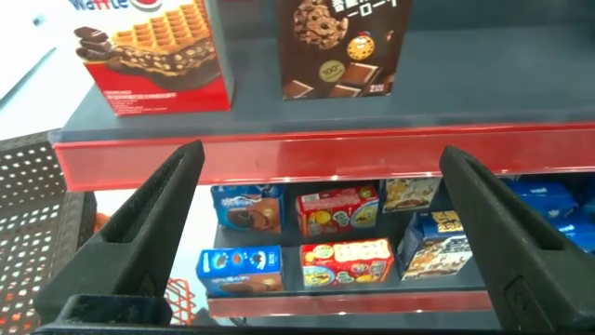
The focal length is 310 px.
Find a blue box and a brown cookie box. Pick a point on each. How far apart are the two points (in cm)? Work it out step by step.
Blue box: at (248, 205), depth: about 58.0 cm
Brown cookie box: at (337, 65), depth: about 22.6 cm
Difference across the image: about 18.8 cm
Depth difference = 58.0 - 22.6 = 35.4 cm
Distance = sqrt(difference across the image^2 + depth difference^2) = sqrt(18.8^2 + 35.4^2) = 40.1 cm
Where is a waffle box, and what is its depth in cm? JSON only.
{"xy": [147, 43], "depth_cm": 20.0}
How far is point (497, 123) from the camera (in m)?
0.23
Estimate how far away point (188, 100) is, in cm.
23.5
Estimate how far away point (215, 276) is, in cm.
49.2
